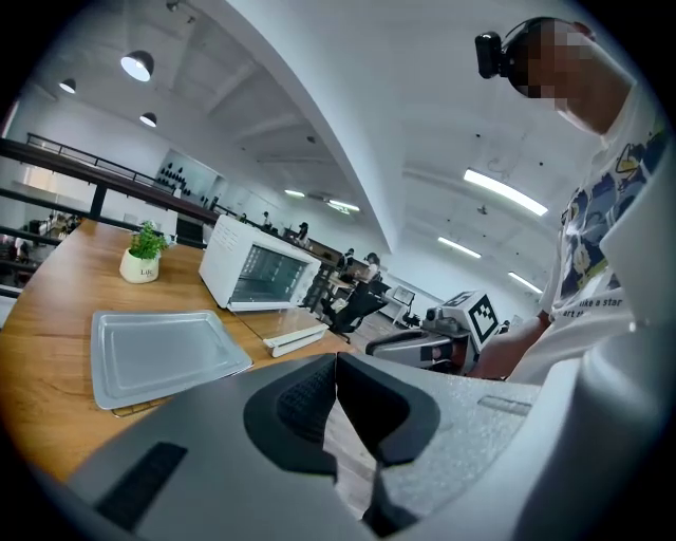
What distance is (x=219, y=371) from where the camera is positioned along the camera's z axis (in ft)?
0.862

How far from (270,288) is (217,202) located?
20.116ft

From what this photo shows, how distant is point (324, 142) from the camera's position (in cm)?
149.9

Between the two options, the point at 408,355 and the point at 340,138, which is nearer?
the point at 408,355

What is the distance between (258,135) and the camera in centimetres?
324.3

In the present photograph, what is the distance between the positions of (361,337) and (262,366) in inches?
115.77

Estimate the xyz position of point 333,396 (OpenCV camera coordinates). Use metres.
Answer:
(-0.002, 0.088, 0.096)

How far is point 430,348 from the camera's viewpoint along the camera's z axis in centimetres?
17.3

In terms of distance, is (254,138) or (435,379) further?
(254,138)

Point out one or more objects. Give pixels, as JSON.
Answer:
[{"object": "thin wire", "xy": [119, 411]}]

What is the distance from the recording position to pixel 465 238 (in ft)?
13.053

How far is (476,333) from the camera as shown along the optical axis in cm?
15.9

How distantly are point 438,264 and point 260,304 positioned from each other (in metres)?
5.615

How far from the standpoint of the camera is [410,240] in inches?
203.26

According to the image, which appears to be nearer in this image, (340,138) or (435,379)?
(435,379)

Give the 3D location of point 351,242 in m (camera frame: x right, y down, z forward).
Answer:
(0.524, -1.041, 5.493)

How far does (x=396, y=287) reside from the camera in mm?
5143

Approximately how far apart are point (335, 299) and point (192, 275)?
1.907 metres
